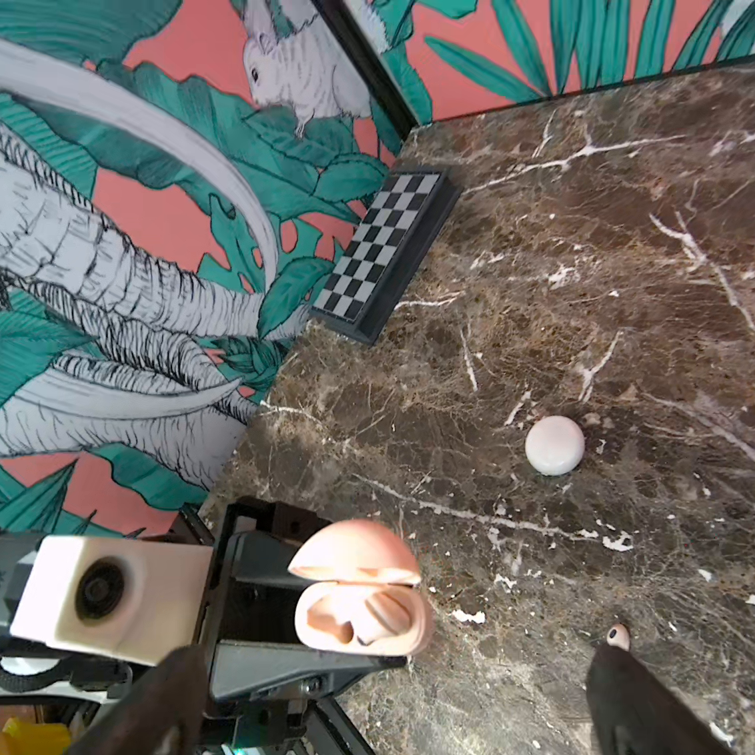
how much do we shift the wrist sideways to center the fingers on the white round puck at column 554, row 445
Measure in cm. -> right by 14.2 cm
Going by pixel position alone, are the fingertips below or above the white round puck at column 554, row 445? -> below
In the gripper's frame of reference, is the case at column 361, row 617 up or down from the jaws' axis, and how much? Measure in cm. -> down by 3.8 cm
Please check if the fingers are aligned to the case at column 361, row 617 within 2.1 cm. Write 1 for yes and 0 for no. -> 0
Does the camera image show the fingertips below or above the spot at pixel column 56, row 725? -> above
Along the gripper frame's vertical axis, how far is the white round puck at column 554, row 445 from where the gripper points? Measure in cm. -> down by 10.8 cm
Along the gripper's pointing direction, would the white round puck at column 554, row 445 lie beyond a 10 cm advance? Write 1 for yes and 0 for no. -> 1
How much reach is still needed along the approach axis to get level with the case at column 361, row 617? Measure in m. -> 0.045 m
